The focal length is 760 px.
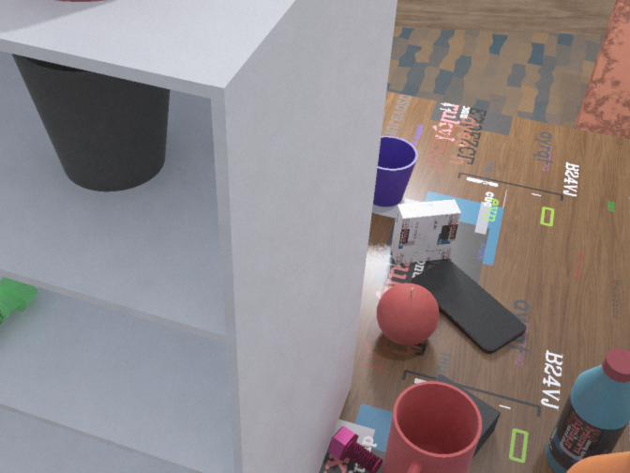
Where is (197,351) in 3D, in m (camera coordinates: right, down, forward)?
(-0.084, 0.082, 0.540)

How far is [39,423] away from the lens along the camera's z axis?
2.144 ft

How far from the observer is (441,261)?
1030 mm

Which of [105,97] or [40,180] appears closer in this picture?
[105,97]

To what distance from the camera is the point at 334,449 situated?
2.587 feet

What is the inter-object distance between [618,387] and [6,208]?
55.8 centimetres

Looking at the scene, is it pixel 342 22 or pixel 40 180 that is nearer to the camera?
pixel 342 22

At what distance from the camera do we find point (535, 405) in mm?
864

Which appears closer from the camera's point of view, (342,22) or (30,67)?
(30,67)

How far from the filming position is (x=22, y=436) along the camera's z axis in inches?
25.34

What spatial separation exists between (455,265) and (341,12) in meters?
0.652

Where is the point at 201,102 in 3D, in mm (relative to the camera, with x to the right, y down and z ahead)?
(-78, -92, 519)

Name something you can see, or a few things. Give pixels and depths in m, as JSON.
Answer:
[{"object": "cup", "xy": [393, 178], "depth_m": 1.061}, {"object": "box", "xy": [425, 231], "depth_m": 0.989}, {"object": "bolt", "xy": [0, 309], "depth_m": 0.538}, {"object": "bottle", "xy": [594, 411], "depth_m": 0.720}]

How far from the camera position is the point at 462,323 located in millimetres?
940

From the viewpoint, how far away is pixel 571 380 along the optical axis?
0.892 m

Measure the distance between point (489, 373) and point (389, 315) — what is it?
13.9 cm

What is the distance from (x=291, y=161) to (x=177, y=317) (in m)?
0.097

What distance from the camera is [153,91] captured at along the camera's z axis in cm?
41.0
